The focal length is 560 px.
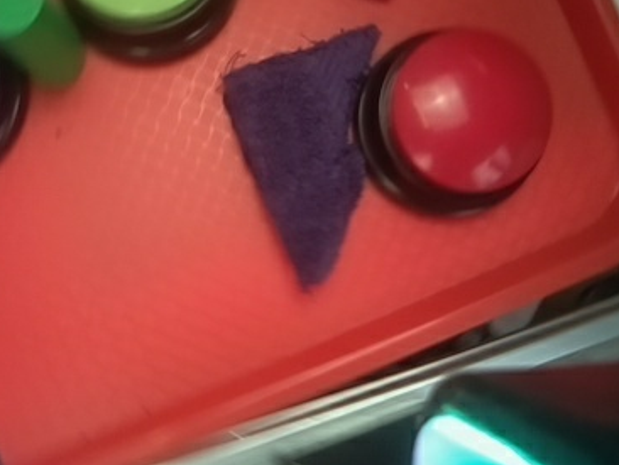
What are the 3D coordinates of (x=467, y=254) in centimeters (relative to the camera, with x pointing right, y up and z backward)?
(7.5, -1.0, -27.6)

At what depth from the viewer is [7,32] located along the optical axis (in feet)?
0.66

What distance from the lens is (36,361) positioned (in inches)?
9.57

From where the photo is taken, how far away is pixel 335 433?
242mm

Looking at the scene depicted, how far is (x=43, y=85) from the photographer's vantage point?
0.25 m

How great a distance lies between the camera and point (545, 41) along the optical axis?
293mm

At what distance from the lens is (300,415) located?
247 mm

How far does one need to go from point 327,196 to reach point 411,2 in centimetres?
10.9

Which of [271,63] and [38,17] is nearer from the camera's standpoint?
[38,17]

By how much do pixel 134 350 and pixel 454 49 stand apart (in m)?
0.20

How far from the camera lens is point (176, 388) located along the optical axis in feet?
0.82

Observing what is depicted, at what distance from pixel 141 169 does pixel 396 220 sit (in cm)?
12.3

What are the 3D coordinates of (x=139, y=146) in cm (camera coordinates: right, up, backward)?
(-8.0, 4.2, -25.9)

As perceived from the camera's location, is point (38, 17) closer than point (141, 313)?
Yes

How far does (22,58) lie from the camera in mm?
224

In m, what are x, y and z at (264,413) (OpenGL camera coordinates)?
(-0.019, -0.081, -0.246)

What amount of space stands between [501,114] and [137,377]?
0.653ft

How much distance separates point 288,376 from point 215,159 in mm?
106

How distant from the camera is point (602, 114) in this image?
0.29 meters

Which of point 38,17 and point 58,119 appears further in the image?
point 58,119

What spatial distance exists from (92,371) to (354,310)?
0.13 m
